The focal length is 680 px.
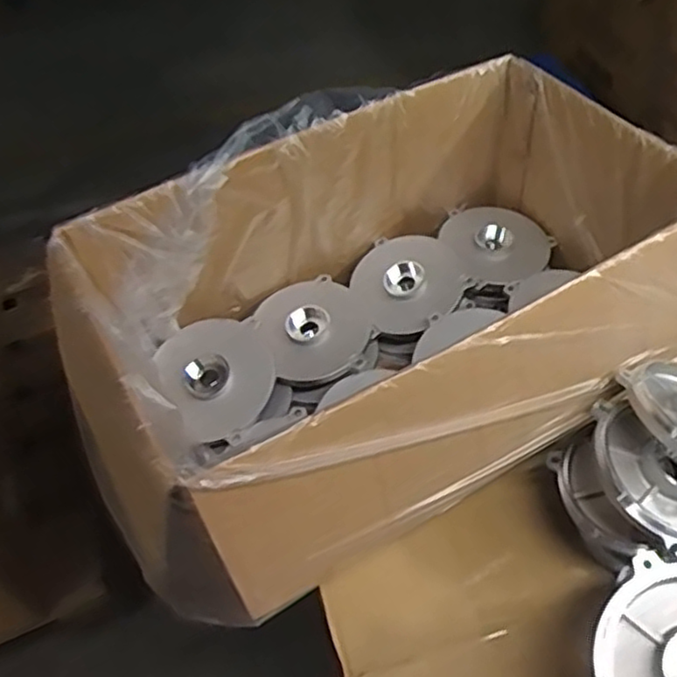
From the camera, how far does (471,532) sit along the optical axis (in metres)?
0.551

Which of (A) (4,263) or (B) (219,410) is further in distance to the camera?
(A) (4,263)

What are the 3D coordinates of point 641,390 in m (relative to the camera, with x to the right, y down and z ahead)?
(0.218, 0.037, 0.477)

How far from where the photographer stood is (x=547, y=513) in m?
0.564

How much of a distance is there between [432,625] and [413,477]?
14.8 centimetres

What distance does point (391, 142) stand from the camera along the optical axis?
611 millimetres

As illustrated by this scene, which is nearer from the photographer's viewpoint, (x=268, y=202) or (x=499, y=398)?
(x=499, y=398)

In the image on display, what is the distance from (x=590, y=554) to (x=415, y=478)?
0.672 ft

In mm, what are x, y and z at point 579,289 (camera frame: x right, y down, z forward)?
(161, -33, 442)

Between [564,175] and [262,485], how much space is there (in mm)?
441

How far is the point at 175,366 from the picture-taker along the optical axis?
23.26 inches

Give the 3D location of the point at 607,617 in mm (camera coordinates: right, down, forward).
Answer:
(158, 163, 396)

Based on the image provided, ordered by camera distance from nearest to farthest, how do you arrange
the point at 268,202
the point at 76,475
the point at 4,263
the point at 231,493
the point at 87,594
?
the point at 231,493, the point at 268,202, the point at 87,594, the point at 76,475, the point at 4,263

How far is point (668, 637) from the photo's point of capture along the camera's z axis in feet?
1.263

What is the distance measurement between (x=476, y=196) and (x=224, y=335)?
0.313m

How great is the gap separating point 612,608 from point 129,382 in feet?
1.033

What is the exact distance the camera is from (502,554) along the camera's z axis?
0.543 meters

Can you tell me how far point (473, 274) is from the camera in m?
0.651

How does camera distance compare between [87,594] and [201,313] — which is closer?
[201,313]

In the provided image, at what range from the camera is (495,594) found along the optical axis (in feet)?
1.722

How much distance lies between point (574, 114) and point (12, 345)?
1343 mm

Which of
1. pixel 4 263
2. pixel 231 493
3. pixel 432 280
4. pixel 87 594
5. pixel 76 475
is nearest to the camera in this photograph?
pixel 231 493

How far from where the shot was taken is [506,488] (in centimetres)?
57.3
